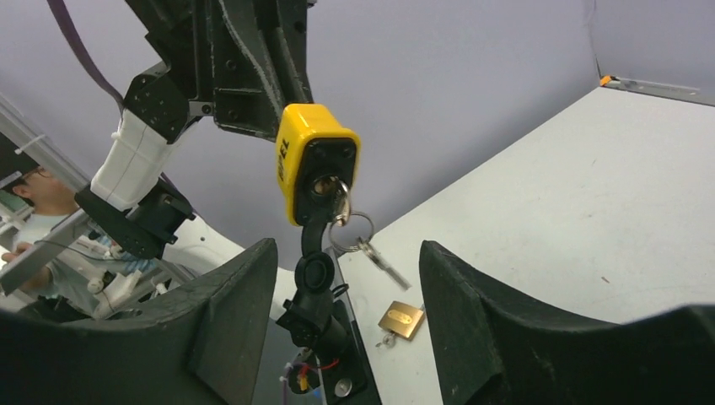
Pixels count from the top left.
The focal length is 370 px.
Compare the depth of the point at [163, 35] and the point at [296, 211]; which is closer to the camera? Return JSON.

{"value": "point at [296, 211]"}

Depth of the point at [658, 188] from the viewer? In inches, please. Return JSON.

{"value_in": 21.2}

How far into the scene is the point at [517, 24], counting from the camera? In inches, please. Return JSON.

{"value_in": 29.8}

Give me the direct distance from the point at [296, 211] to the point at [163, 35]. In inches, please. Return JSON.

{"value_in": 9.0}

I'm wondering how far the point at [85, 73] is from the point at [658, 188]. In inches, please. Return JSON.

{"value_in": 37.1}

